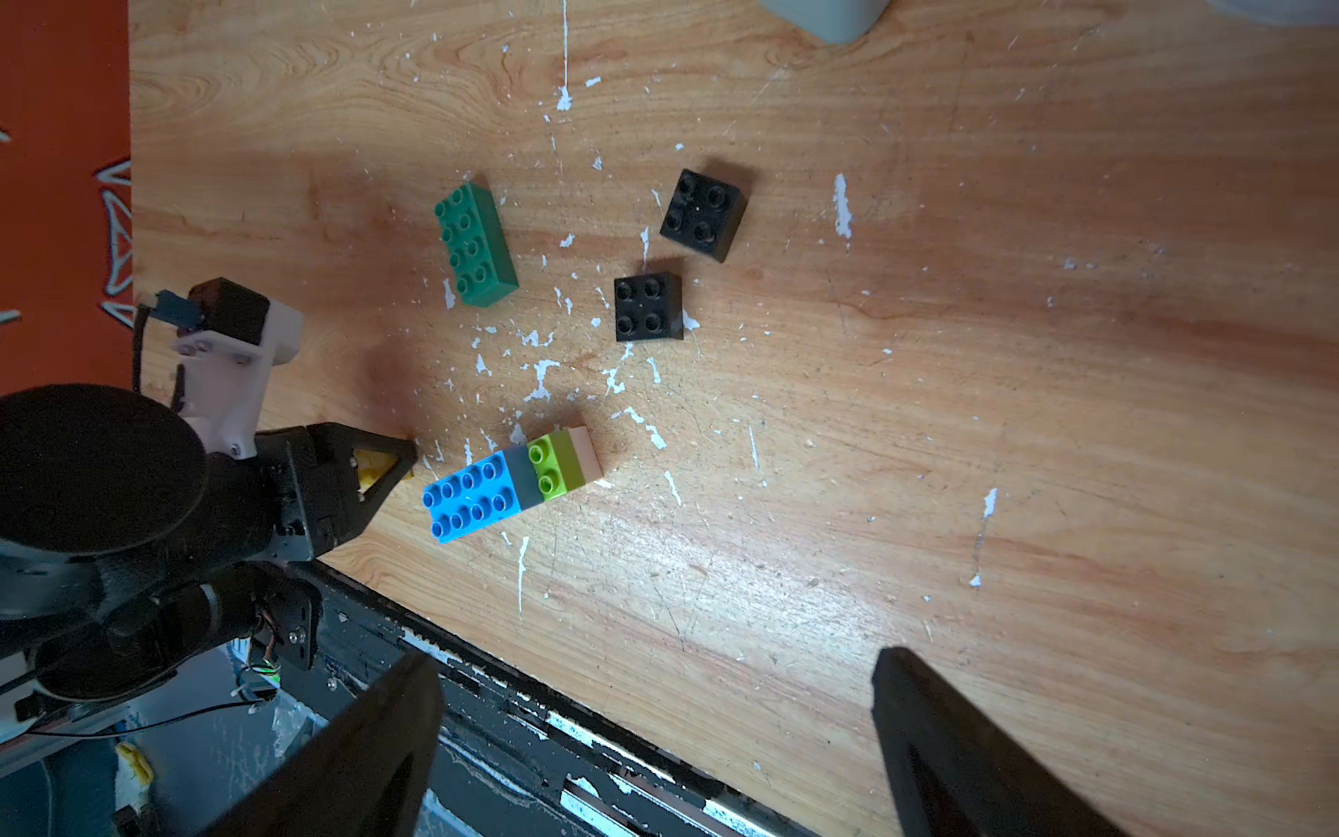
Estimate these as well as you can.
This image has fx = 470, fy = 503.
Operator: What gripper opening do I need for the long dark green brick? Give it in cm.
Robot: The long dark green brick measures 3.6 centimeters across.
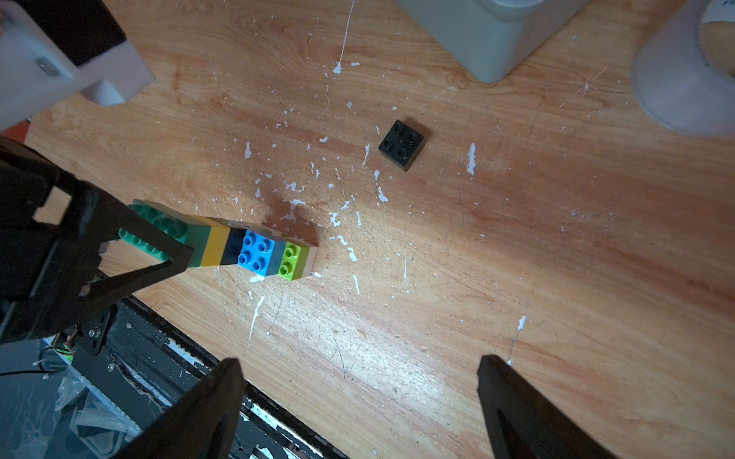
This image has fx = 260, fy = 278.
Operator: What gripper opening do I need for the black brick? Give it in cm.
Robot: The black brick measures 3.5 centimeters across.
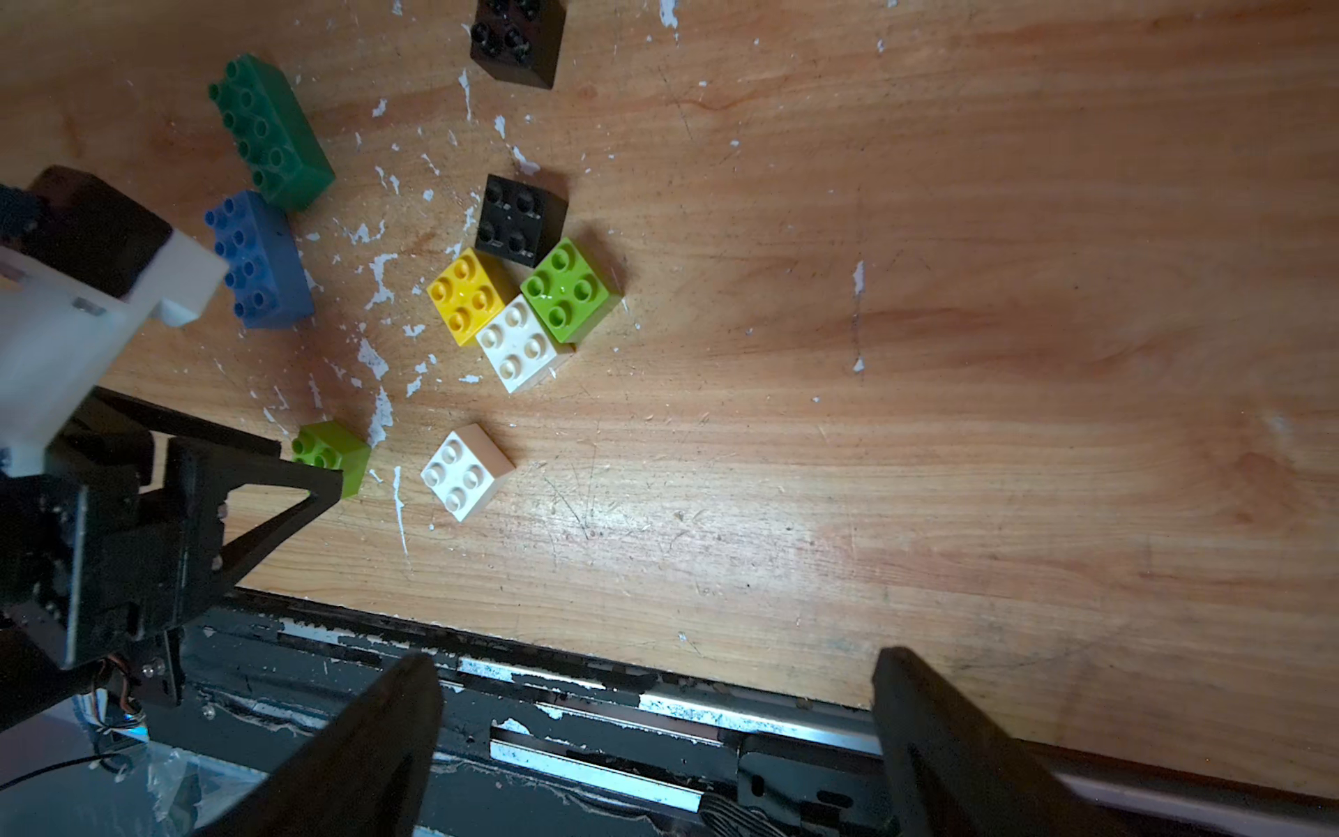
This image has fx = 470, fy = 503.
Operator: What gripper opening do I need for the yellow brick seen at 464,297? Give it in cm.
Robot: The yellow brick seen at 464,297 measures 3.7 centimeters across.
